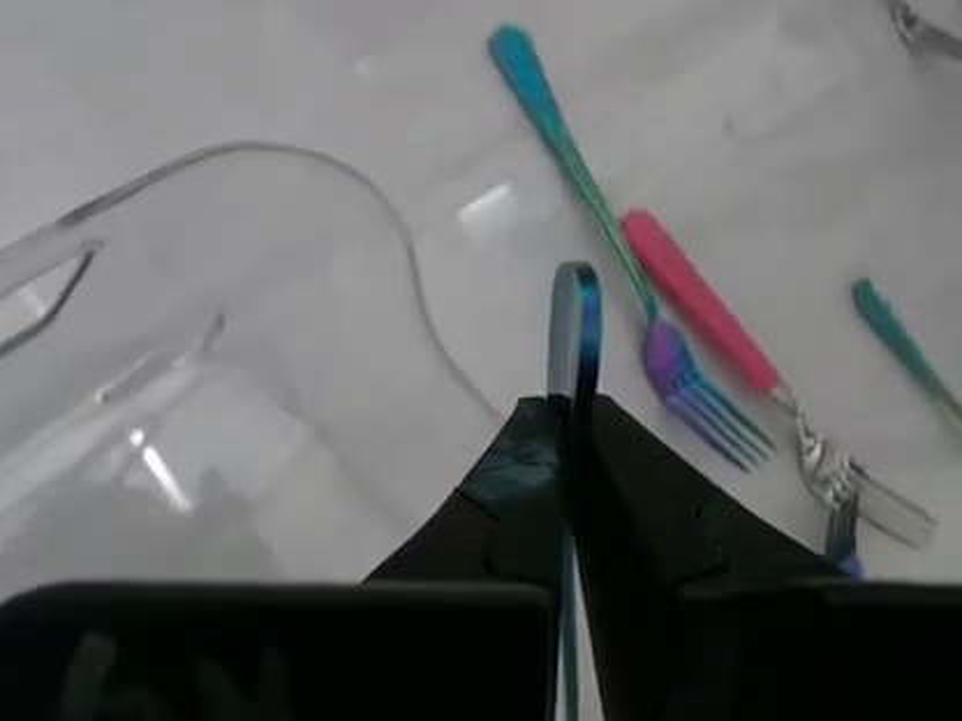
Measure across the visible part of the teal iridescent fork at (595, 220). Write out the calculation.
Actual span ≈ 20.5 cm
Edges: (490, 44), (745, 470)
Span in pixels = √((745 − 490)² + (470 − 44)²) = 496 px
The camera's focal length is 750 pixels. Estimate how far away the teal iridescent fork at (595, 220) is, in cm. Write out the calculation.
Distance = focal length × actual span / span in pixels = 750 × 20.5 / 496 = 31.0 cm
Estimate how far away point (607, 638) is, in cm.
8.1
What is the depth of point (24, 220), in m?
0.214
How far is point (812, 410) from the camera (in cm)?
34.1
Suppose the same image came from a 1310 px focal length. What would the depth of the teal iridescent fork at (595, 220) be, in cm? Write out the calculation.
Distance = focal length × actual span / span in pixels = 1310 × 20.5 / 496 = 54.1 cm
